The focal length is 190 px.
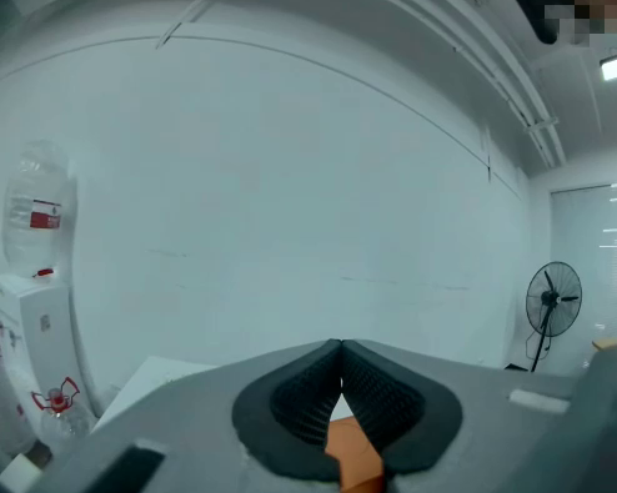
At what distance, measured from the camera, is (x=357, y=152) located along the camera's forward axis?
0.856 m

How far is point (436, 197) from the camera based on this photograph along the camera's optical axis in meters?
0.983

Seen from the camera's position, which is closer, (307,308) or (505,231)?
(307,308)

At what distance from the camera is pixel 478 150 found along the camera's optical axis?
3.775 ft

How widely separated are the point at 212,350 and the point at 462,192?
1744mm

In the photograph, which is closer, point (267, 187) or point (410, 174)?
point (267, 187)

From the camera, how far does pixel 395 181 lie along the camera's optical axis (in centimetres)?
90.6

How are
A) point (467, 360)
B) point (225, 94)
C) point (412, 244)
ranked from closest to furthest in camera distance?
1. point (225, 94)
2. point (412, 244)
3. point (467, 360)

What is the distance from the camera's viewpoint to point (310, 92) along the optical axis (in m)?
0.800

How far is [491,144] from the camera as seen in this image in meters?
1.234

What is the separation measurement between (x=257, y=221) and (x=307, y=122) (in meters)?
0.514

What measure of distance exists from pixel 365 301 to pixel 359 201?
0.481 m

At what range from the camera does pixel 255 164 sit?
2.451ft

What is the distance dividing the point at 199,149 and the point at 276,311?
0.737 m

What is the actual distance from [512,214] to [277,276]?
7.843 feet

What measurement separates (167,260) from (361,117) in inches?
43.88

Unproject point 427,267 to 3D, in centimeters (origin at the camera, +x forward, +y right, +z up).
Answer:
(95.4, 68.9, -12.5)

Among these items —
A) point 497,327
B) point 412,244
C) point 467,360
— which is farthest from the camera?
point 497,327

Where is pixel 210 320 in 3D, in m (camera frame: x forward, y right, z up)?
(0.700, -0.396, -0.288)

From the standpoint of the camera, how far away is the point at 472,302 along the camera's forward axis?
1080 millimetres

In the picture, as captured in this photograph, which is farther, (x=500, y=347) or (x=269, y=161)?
(x=500, y=347)

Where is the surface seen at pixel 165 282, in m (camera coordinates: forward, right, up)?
(0.664, -0.564, -0.137)

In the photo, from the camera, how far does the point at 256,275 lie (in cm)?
74.5
